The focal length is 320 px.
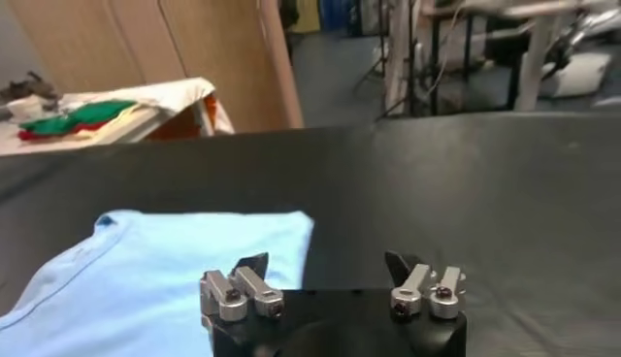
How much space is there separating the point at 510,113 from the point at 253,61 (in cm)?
163.6

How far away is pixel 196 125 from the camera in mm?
1270

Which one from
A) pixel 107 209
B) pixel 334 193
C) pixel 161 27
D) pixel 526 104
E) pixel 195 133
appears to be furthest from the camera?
pixel 161 27

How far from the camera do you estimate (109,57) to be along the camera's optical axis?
200.1cm

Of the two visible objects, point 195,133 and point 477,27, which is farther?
point 477,27

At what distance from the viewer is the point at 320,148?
518 mm

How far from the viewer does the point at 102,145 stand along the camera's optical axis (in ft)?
2.42

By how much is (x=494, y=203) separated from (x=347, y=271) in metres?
0.18

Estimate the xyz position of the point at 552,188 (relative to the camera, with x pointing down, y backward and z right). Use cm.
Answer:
(0.5, -34.5, 26.2)

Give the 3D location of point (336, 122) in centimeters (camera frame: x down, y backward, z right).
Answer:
(-52.4, -274.4, 20.2)

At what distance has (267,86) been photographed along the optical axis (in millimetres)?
1966

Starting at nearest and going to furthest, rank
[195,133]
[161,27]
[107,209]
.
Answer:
[107,209], [195,133], [161,27]

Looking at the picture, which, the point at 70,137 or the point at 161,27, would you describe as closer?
the point at 70,137

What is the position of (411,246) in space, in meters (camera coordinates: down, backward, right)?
(0.062, -0.313, 0.097)

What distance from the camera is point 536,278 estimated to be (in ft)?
0.85

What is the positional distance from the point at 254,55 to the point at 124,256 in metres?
1.73

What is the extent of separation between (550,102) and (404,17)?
4.078ft

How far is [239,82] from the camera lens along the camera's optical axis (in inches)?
74.85

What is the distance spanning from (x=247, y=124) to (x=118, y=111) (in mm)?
1149

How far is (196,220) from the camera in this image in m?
0.38

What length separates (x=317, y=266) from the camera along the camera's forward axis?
314 millimetres

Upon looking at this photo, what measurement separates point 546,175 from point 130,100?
41.78 inches
